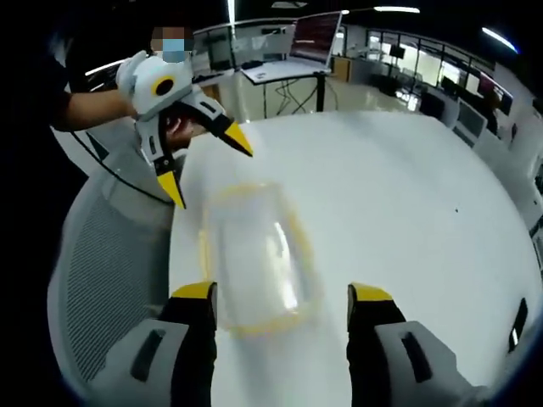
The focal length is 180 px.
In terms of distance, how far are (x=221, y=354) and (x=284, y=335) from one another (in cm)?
8.6

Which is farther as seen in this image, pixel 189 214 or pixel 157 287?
pixel 189 214

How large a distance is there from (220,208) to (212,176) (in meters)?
0.10

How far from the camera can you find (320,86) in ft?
2.16

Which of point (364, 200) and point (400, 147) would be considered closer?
point (364, 200)

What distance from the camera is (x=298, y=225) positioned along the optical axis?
0.27 metres

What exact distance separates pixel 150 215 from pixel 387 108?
3.58m

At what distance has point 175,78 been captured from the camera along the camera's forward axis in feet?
0.43

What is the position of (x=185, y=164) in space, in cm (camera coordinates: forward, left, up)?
(41.2, 24.3, 11.0)

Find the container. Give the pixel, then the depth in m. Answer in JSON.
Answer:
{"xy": [254, 254], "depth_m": 0.247}

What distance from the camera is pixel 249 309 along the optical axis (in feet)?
0.65

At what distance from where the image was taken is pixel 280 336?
0.574ft

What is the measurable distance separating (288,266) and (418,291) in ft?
0.66

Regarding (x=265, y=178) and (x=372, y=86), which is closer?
(x=265, y=178)

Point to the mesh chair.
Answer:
(110, 246)

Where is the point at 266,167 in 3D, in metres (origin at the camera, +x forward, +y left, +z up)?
(0.366, 0.026, 0.081)

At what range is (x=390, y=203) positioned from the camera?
0.940ft

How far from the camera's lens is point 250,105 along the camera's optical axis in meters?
2.10

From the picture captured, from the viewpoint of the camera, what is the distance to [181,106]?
0.18 m
